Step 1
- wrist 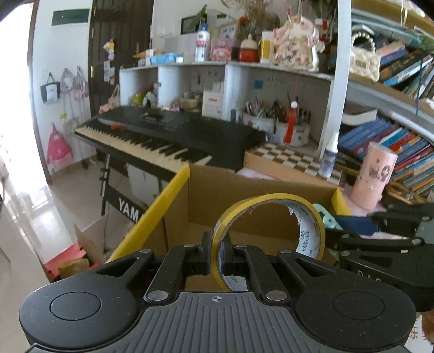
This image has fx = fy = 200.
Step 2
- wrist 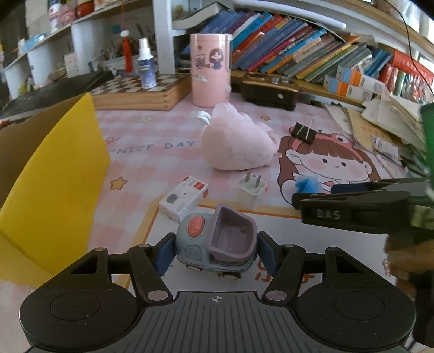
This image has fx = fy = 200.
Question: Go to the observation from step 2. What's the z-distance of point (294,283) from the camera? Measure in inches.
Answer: 2.6 inches

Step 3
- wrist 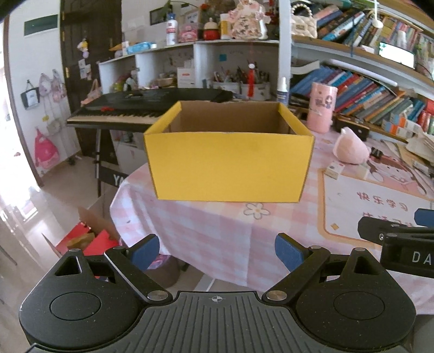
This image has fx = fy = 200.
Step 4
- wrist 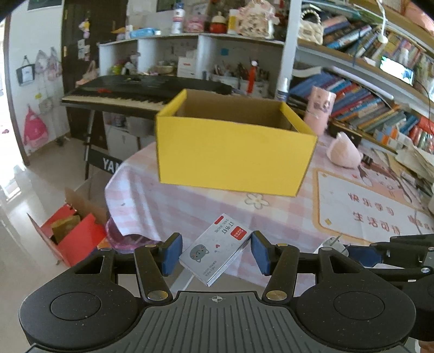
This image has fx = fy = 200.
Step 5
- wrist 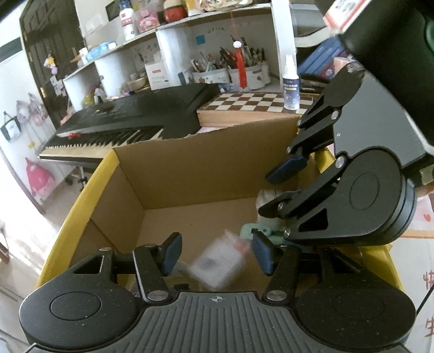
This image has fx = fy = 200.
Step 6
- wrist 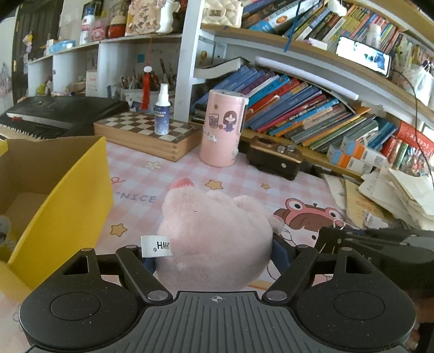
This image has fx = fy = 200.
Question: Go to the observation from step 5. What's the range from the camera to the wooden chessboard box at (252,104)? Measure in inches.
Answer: 17.1 inches

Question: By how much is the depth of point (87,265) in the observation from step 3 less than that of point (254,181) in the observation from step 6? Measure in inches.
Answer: 14.0 inches

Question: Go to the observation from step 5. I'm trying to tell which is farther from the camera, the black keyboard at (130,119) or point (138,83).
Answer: Point (138,83)

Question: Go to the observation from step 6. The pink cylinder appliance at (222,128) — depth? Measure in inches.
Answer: 15.7 inches

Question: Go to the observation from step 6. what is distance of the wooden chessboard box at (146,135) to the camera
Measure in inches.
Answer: 16.9 inches

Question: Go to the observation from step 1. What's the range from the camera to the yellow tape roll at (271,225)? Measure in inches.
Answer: 12.7 inches

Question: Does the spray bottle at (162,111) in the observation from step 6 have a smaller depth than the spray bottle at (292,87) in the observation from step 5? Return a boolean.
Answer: False

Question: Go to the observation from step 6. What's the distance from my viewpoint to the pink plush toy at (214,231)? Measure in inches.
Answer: 4.2 inches

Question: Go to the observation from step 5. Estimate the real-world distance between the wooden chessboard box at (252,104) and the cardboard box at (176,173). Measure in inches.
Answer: 11.1 inches

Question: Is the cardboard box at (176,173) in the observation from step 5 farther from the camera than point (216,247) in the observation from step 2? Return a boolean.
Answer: True

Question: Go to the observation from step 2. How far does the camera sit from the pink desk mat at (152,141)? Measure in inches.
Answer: 12.6 inches

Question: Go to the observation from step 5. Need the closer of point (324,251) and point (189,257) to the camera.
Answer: Point (324,251)

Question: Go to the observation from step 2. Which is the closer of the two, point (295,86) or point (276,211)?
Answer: Point (276,211)

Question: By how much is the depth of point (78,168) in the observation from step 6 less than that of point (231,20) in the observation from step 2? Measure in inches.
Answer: 9.2 inches

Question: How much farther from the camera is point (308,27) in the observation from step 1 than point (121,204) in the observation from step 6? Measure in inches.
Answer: 3.6 inches

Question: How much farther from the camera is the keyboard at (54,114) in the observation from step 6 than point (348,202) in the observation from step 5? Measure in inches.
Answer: 17.4 inches

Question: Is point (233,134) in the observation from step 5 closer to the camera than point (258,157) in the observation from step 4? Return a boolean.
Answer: True

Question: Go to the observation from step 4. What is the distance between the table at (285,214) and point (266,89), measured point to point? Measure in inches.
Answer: 31.1 inches

